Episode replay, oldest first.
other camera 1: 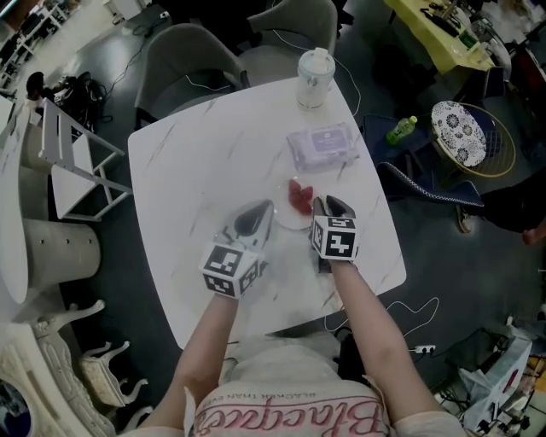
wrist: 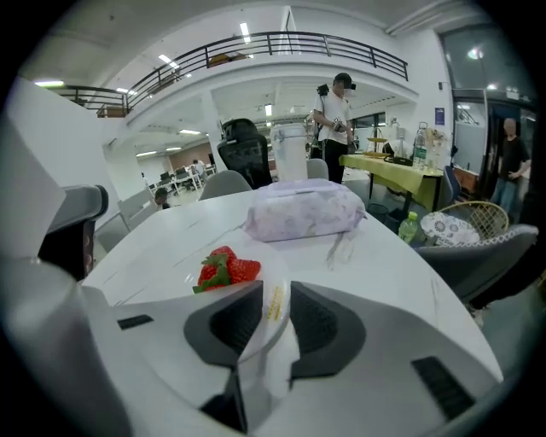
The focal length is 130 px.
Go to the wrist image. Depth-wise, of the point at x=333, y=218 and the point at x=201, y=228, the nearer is the point at x=333, y=218.
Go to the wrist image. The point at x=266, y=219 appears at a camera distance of seventeen centimetres.
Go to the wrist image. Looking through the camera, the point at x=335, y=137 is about one hundred thirty-eight centimetres away.
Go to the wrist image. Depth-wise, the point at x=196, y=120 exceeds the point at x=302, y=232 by three hundred twenty-three centimetres.
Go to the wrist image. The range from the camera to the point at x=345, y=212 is seventeen centimetres.
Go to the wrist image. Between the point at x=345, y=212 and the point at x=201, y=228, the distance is twenty-nine centimetres.
